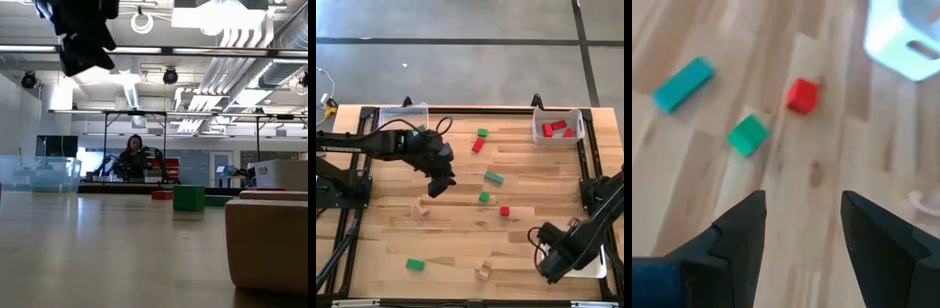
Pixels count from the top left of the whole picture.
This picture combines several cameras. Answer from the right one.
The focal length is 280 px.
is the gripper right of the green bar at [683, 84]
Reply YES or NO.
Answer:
YES
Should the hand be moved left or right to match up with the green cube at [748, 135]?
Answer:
left
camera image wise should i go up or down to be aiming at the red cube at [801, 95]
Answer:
up
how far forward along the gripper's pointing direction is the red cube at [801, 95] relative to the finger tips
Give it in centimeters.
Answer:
24.2
